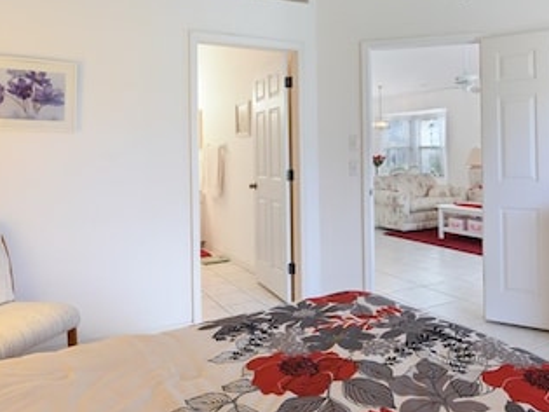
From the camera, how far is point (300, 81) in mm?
3524

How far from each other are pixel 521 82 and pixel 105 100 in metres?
2.69

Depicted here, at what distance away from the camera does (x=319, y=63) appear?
3553 millimetres

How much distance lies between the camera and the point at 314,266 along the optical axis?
370 cm

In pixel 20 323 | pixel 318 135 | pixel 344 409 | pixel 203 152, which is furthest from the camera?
pixel 203 152

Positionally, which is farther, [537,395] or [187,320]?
[187,320]

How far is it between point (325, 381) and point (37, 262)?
2143 millimetres

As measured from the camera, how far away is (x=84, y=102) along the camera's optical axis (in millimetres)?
2848

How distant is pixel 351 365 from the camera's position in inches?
52.6

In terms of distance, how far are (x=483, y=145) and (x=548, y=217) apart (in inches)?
24.8

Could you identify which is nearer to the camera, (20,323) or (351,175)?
(20,323)

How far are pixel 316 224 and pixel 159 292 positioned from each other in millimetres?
1230

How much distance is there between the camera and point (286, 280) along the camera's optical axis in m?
3.86

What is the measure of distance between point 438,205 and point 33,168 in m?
5.78

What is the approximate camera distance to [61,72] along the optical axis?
275 centimetres

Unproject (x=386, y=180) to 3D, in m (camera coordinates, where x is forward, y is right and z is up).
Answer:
(7.70, 1.78, 0.42)

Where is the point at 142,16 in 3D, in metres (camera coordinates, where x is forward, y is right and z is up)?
(2.94, -0.82, 1.17)

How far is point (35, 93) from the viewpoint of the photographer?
2.71 metres

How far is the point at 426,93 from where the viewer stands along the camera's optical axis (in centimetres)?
956

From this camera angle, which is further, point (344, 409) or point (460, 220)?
point (460, 220)

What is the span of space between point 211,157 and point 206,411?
4.97 m

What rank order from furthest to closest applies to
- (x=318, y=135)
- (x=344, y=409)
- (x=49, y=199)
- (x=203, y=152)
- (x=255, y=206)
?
1. (x=203, y=152)
2. (x=255, y=206)
3. (x=318, y=135)
4. (x=49, y=199)
5. (x=344, y=409)

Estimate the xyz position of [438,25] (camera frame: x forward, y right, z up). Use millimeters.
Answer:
(3357, 1179, 1301)
